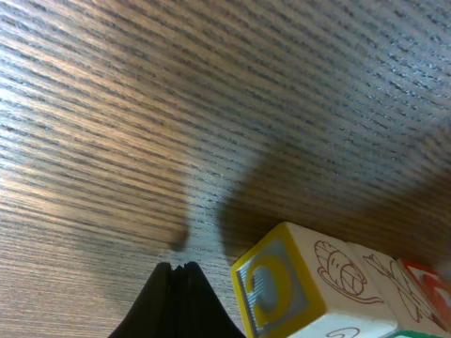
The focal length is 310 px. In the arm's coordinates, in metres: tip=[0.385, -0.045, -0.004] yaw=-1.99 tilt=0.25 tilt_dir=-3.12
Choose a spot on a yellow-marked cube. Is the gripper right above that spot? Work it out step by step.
Yellow-marked cube: at (308, 296)
Spot straight below the gripper: (175, 251)
Error right in the picture ≈ 0.032 m
Error up in the picture ≈ 0.011 m (as if seen from straight overhead; perspective puts the point's pixel below the landing spot)
Picture right, in the arm's axes = (cos(yaw), sin(yaw)) = (cos(-1.99), sin(-1.99)) = (-0.407, -0.913)
Picture up, in the arm's axes = (-sin(yaw), cos(yaw)) = (0.913, -0.407)
Move = error right * picture right + error up * picture up = 0.032 * (-0.407, -0.913) + 0.011 * (0.913, -0.407) = (-0.003, -0.034) m
Target = tip + move = (0.385, -0.045) + (-0.003, -0.034) = (0.382, -0.079) m
Length of the move = sqrt((-0.003)^2 + (-0.034)^2) = 0.034 m
Lined up (within 0.02 m)? 0.034 >= 0.02, so no
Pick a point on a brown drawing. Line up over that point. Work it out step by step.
Brown drawing: at (340, 272)
Spot straight below the gripper: (175, 251)
Error right in the picture ≈ 0.047 m
Error up in the picture ≈ 0.008 m (as if seen from straight overhead; perspective puts the point's pixel below the landing spot)
Picture right, in the arm's axes = (cos(yaw), sin(yaw)) = (cos(-1.99), sin(-1.99)) = (-0.407, -0.913)
Picture up, in the arm's axes = (-sin(yaw), cos(yaw)) = (0.913, -0.407)
Move = error right * picture right + error up * picture up = 0.047 * (-0.407, -0.913) + 0.008 * (0.913, -0.407) = (-0.012, -0.046) m
Target = tip + move = (0.385, -0.045) + (-0.012, -0.046) = (0.373, -0.091) m
Length of the move = sqrt((-0.012)^2 + (-0.046)^2) = 0.048 m
Lined up before moving (within 0.02 m)? 0.048 >= 0.02, so no
